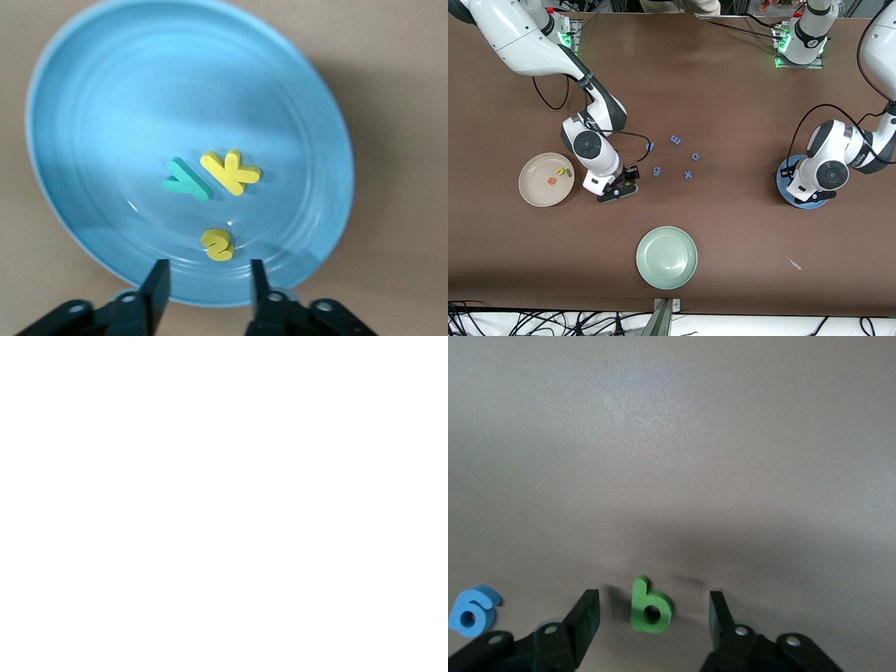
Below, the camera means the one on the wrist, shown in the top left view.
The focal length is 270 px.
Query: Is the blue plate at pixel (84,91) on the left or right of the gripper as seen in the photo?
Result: Pretty sure it's left.
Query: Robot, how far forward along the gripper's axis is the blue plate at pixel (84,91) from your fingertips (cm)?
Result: The blue plate at pixel (84,91): 0.8 cm.
